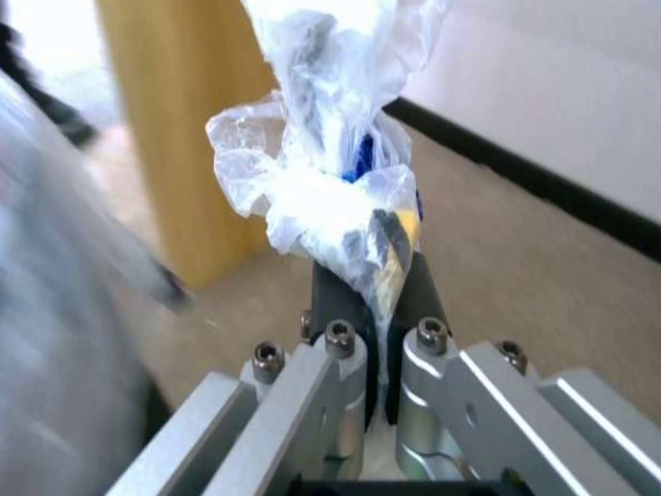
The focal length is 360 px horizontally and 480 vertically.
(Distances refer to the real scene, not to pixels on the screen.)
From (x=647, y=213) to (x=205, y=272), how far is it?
0.763 meters

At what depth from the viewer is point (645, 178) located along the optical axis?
2.017 feet

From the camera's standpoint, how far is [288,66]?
126mm

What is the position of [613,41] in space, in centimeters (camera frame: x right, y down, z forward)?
(45.7, -25.0, 57.7)

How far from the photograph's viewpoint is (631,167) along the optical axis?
0.623 meters

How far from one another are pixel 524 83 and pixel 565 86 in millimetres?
71

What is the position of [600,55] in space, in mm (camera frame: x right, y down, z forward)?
(450, -240, 595)

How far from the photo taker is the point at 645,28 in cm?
54.7

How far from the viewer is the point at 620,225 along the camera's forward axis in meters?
0.637

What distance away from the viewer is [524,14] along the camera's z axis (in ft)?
2.125

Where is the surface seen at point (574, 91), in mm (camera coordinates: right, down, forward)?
(437, -210, 639)

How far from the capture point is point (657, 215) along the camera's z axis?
618 millimetres

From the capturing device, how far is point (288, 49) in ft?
0.413

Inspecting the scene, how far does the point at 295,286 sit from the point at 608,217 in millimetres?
570

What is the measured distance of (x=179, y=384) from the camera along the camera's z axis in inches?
18.41
